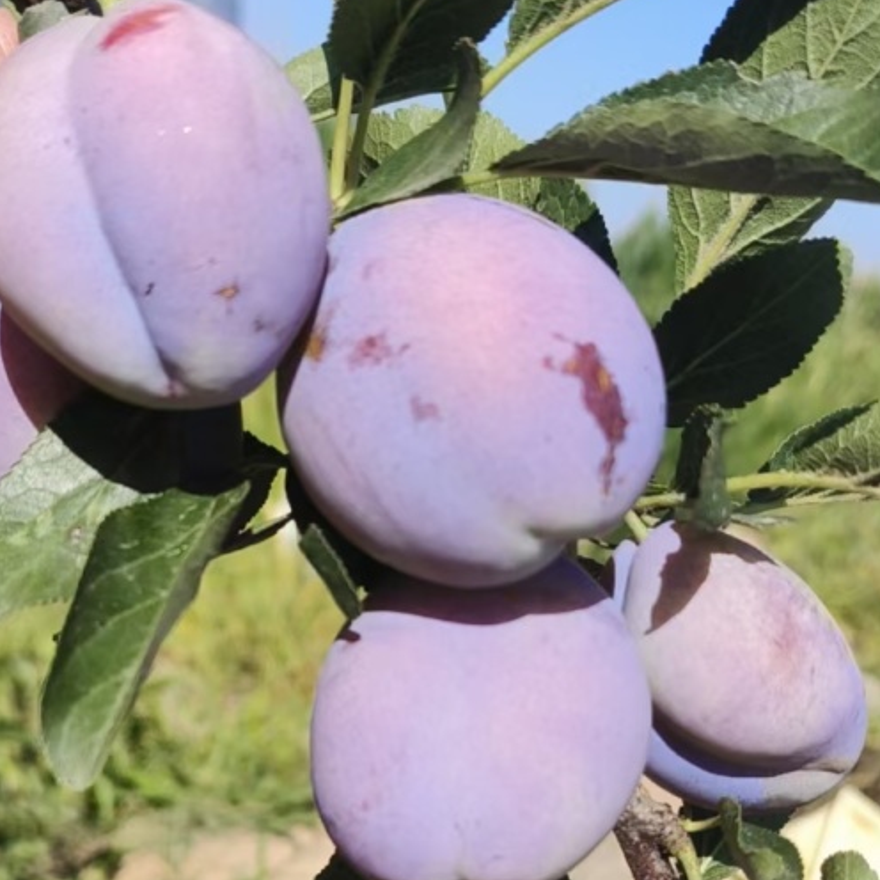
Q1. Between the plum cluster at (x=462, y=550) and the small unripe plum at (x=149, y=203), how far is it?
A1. 4.7 centimeters

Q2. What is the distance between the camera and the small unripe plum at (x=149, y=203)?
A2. 21.9 centimeters

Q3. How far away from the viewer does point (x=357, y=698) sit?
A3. 24.3 centimeters

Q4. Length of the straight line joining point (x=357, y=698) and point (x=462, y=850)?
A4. 2.1 centimeters

